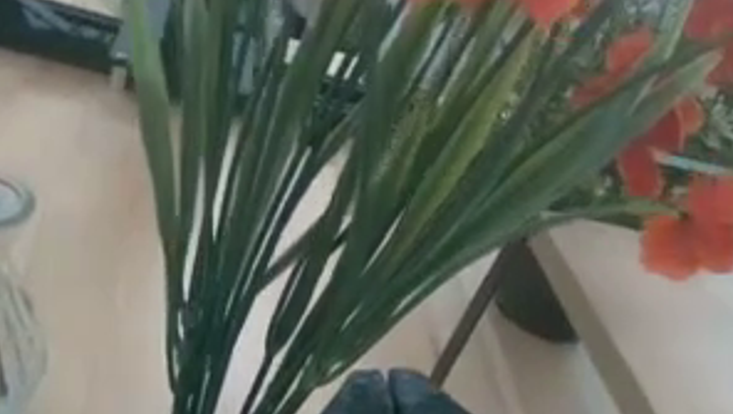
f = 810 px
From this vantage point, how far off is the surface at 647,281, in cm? 30.4
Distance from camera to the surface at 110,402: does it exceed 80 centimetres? No
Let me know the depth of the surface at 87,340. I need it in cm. 38.3
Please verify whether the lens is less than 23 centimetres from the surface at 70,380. No
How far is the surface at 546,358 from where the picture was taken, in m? 0.501
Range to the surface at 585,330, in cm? 27.6
